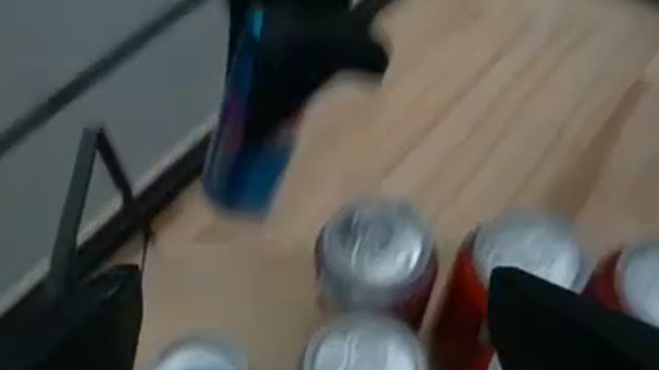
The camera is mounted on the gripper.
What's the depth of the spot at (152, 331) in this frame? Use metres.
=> ~0.412m
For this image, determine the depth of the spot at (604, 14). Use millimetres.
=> ~671mm
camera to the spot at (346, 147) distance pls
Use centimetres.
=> ~56.5cm
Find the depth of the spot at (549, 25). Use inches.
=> ~26.0in
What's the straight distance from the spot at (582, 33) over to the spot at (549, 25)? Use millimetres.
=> ~32mm
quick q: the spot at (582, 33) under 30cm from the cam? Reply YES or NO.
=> NO
